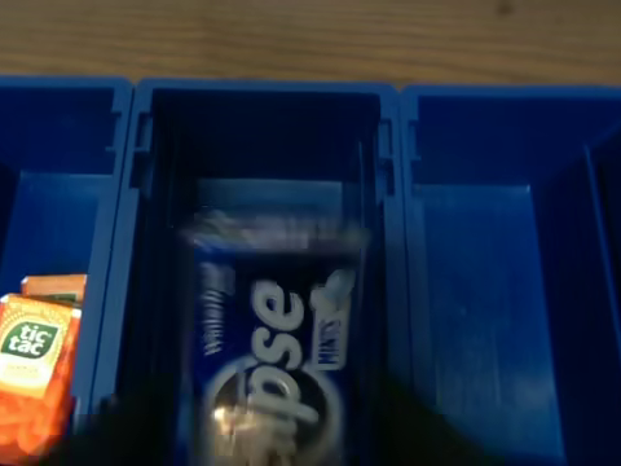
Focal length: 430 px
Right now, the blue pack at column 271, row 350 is 2.0 centimeters from the gripper tips.
